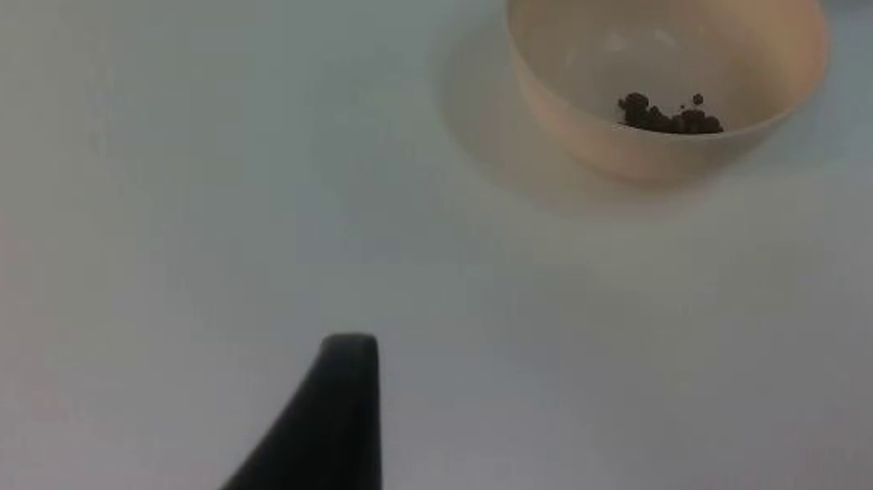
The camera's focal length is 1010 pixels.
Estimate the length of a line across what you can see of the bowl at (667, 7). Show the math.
True span ≈ 14.0 cm
Opposite edges: (512, 48), (827, 48)
Span in the image = 827 − 512 = 315 px
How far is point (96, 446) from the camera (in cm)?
40.1
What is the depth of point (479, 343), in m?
0.430
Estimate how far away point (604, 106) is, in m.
0.512
